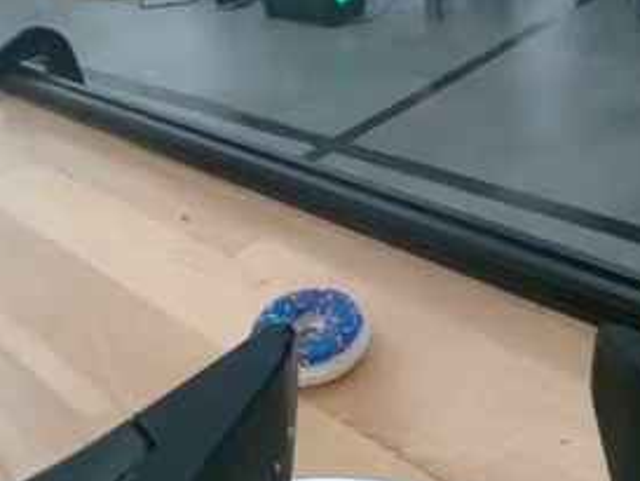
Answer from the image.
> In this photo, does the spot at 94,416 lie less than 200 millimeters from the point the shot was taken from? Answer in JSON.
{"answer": false}
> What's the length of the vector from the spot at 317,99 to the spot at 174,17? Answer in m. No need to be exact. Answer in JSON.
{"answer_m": 1.53}
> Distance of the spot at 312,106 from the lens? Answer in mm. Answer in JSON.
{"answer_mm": 2761}
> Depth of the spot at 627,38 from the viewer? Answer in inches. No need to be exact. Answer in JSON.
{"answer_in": 113}
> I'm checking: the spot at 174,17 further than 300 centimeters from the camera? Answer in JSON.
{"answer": true}
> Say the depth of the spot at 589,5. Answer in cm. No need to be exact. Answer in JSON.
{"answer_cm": 324}
